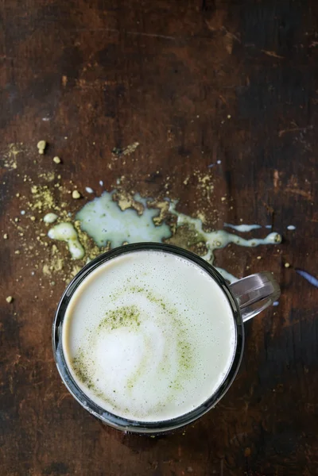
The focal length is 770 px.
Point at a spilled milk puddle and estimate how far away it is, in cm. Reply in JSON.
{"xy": [148, 226], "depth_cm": 42.3}
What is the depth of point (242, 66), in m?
0.429
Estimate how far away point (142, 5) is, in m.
0.428
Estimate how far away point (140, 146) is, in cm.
42.4
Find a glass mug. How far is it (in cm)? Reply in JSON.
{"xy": [242, 311], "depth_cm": 37.9}
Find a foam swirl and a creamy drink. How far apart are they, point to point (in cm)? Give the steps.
Foam swirl: at (137, 353), depth ≈ 35.7 cm
Creamy drink: at (149, 335), depth ≈ 36.0 cm
Offset in the image plane ≈ 1.0 cm
Depth offset = 36.0 - 35.7 = 0.3 cm
Straight-line distance = √(offset in the image plane² + depth offset²) = √(1.0² + 0.3²) = 1.0 cm
